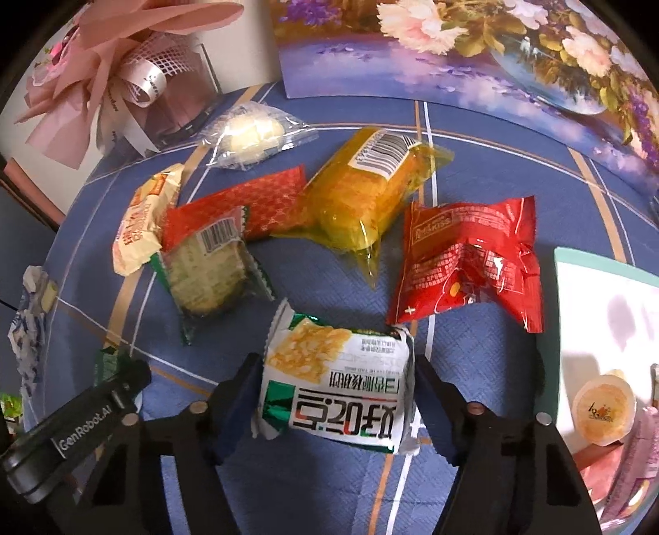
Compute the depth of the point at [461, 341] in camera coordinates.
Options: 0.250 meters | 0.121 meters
0.121 meters

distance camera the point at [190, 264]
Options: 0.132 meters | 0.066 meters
0.132 meters

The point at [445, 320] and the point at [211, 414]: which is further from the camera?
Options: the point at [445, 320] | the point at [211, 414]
the point at [445, 320]

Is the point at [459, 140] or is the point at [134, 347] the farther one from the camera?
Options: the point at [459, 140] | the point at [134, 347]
the point at [459, 140]

